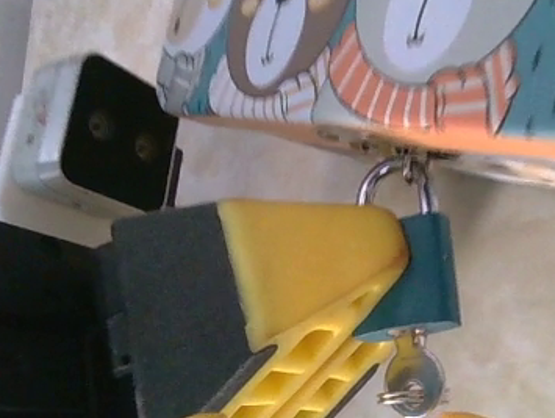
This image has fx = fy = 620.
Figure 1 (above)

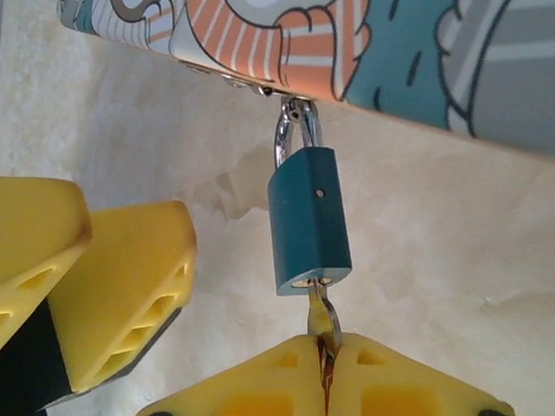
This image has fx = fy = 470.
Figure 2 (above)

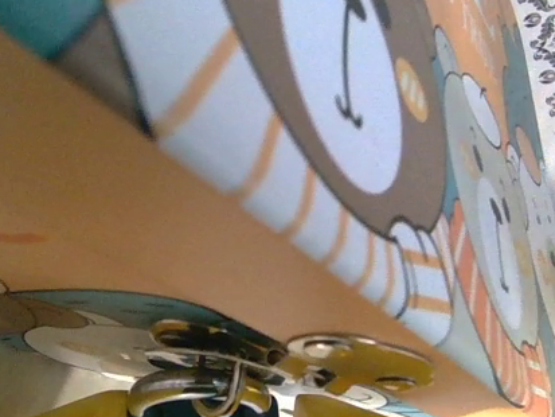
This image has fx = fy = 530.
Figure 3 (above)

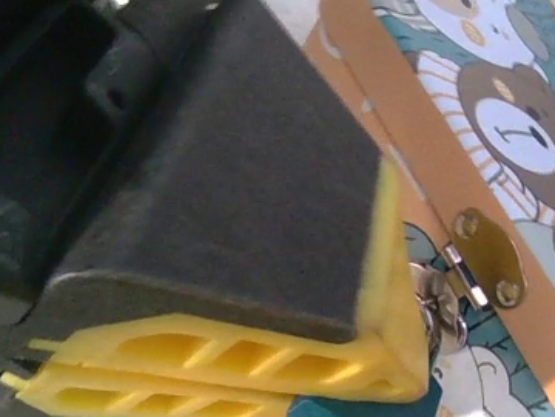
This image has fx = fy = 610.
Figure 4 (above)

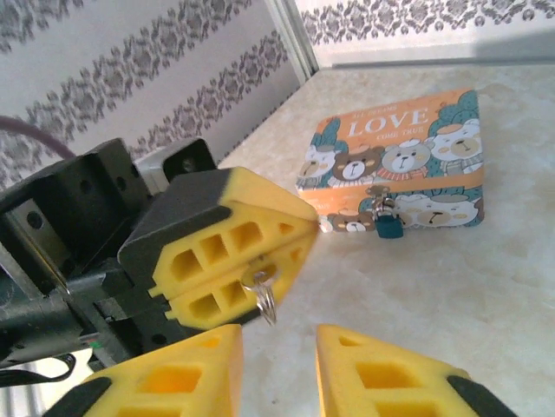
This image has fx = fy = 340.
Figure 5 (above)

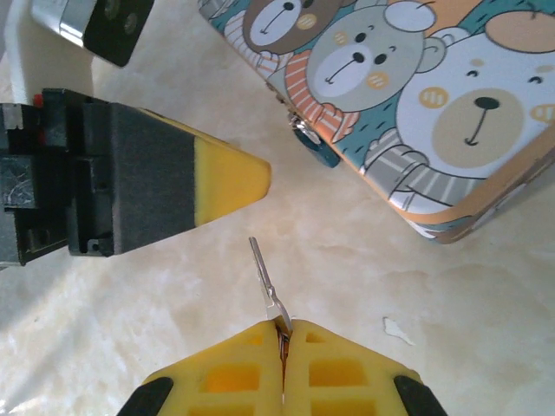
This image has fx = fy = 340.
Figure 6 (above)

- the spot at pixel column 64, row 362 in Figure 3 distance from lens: 95 mm
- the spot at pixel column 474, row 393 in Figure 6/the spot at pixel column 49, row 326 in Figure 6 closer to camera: The spot at pixel column 474, row 393 in Figure 6
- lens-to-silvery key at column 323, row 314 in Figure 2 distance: 90 mm
